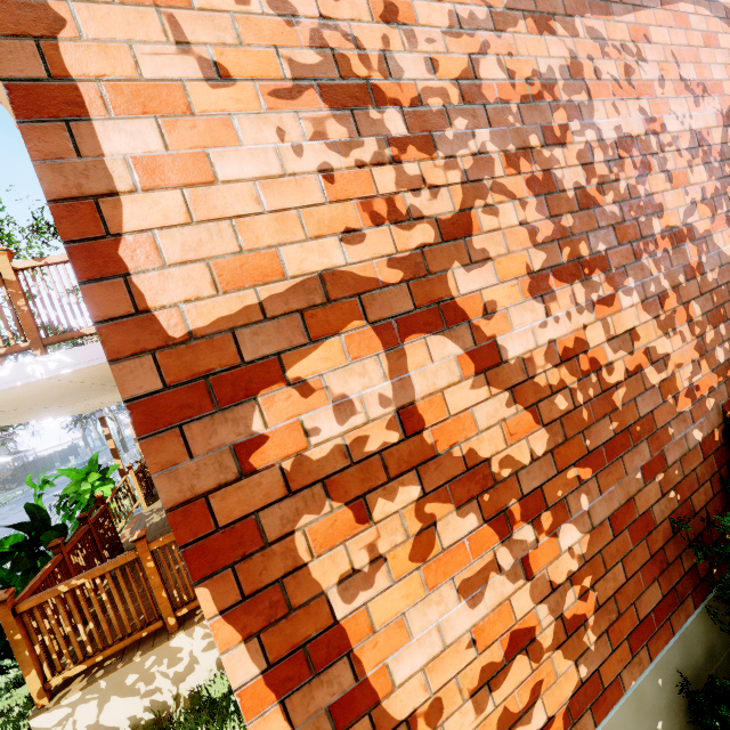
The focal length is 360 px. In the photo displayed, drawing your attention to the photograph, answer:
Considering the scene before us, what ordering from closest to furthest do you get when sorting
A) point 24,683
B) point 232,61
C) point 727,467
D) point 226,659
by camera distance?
point 226,659, point 232,61, point 727,467, point 24,683

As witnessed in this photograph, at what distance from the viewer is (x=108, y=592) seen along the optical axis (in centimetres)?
511

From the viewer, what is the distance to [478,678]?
1.56 metres

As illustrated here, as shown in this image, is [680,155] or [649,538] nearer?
[649,538]

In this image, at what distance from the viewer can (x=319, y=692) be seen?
1296mm

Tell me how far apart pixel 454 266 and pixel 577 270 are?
0.84 m

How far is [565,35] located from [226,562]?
319 cm

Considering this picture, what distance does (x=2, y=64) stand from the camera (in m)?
1.07

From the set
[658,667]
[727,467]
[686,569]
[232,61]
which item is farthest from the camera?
[727,467]

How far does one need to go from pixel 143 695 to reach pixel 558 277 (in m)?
5.11

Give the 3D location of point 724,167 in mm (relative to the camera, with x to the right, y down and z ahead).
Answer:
(2754, -1514, 2793)

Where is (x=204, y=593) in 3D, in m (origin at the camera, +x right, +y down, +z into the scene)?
(-0.52, 0.74, 1.17)

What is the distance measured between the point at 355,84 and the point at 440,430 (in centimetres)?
151

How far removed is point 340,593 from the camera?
1.35 meters

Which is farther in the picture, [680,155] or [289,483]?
[680,155]

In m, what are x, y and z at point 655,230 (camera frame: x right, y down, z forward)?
(1.87, -0.86, 2.35)

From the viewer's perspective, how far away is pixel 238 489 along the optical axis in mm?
1239

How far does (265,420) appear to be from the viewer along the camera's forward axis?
129cm

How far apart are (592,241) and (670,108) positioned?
1.42 meters

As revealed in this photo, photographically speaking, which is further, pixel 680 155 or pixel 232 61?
pixel 680 155

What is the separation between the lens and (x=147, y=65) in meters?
1.23

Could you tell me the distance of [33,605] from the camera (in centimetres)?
332

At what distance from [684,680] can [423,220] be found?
9.37 feet
